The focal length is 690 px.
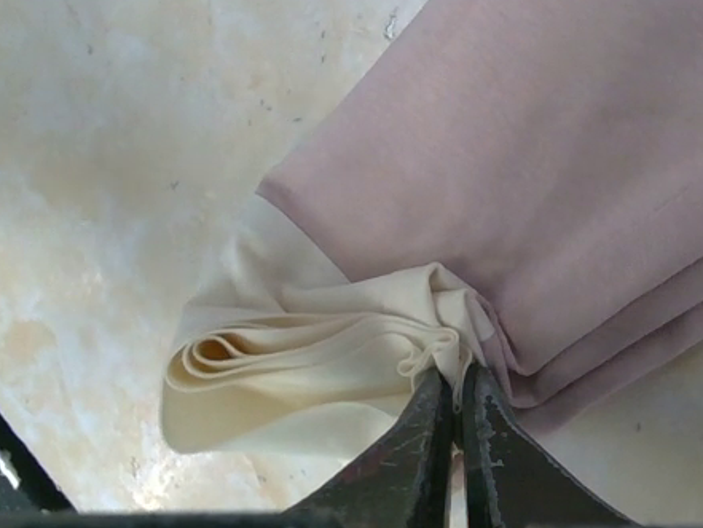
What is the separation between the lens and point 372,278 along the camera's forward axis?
0.150 meters

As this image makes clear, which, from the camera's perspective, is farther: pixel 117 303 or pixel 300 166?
pixel 117 303

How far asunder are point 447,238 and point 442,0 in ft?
0.163

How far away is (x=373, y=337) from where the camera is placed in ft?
0.468

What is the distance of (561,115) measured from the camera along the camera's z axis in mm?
133

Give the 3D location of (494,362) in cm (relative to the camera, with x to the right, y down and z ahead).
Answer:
(3.0, 2.0, 14.0)

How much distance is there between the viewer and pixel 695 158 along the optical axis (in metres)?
0.121

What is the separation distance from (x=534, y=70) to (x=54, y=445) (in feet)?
0.621

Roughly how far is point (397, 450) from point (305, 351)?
4.8 centimetres

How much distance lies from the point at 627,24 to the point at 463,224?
0.052 meters

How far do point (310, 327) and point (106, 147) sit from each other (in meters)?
0.101

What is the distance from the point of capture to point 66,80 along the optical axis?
21.9 centimetres

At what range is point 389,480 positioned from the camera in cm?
8.6

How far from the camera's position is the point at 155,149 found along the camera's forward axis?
0.202m

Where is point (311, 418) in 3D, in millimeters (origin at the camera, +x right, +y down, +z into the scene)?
(-8, 33, 150)

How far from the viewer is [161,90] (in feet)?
0.653

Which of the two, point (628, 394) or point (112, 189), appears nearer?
point (628, 394)

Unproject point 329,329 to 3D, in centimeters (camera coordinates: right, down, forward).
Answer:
(-0.4, 1.4, 14.6)

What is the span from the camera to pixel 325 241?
16.6cm

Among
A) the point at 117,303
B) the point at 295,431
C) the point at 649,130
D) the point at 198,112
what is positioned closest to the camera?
the point at 649,130

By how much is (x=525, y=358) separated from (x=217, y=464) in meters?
0.100

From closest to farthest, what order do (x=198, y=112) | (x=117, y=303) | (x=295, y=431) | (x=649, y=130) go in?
(x=649, y=130) → (x=295, y=431) → (x=198, y=112) → (x=117, y=303)

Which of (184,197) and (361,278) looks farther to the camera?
(184,197)
